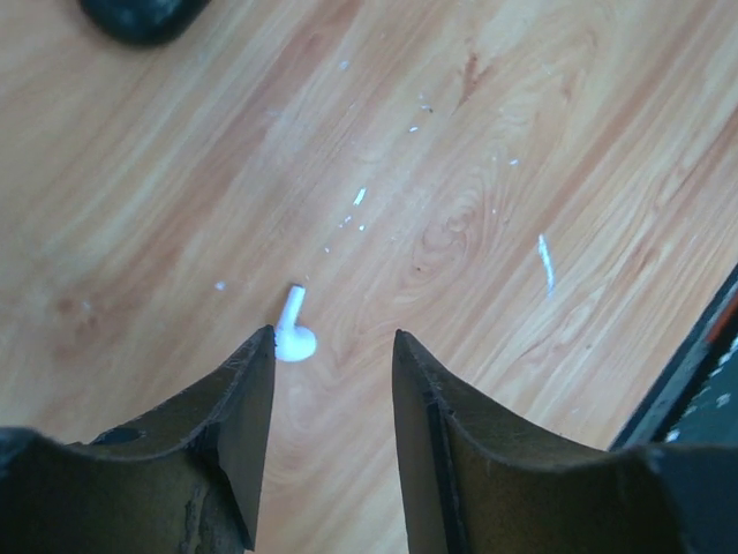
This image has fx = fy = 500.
Query: which of pixel (65, 188) and pixel (428, 141) does the camera see from farther away
Result: pixel (428, 141)
Query: Quick one: depth of pixel (655, 362)? In cm, please. Roughly is fine. Don't use digits.
Result: thirty centimetres
Query: Is pixel (140, 77) or is pixel (423, 196) the farther one from the camera?
Result: pixel (423, 196)
Query: What's the spatial distance between pixel (140, 77) and pixel (655, 362)? In cm, please. Roughly is fine. Don't use digits.
Result: thirty centimetres
Query: Say the depth of pixel (294, 117). In cm, please. Roughly is fine. Don't use digits.
Result: twenty centimetres
Query: In this picture, how far from the camera is pixel (324, 246)? In cm, please. Roughly is fine. Don't use digits.
Result: twenty-two centimetres
Query: Based on this photo, what's the distance between pixel (324, 246) and pixel (428, 141)? In cm, please. Roughly is fine. Don't use digits.
Result: seven centimetres
